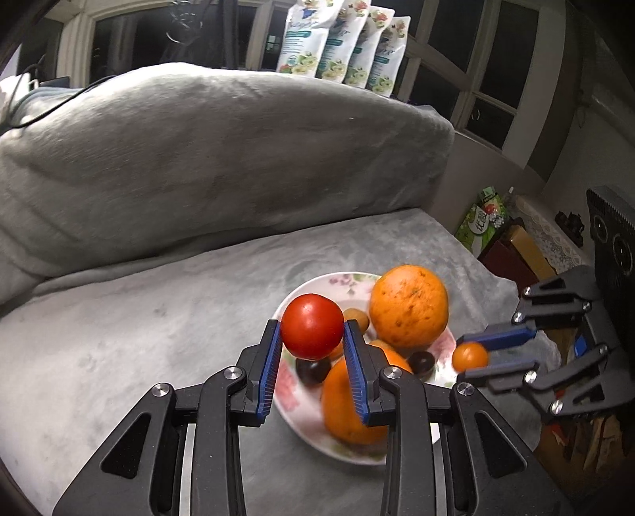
Input: Depth check: which is nearer the camera, the large grey cushion @ (199, 159) or the red tomato @ (312, 326)? Return JSON.
Output: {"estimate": "red tomato"}
Input: Depth check: which is nearer the camera, the green packet @ (482, 218) or the small orange fruit @ (470, 356)? Return JSON.
Output: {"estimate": "small orange fruit"}
Input: Planning a pinch grasp: is the red tomato @ (312, 326) narrower than the 7cm finger gap? Return JSON.
Output: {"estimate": true}
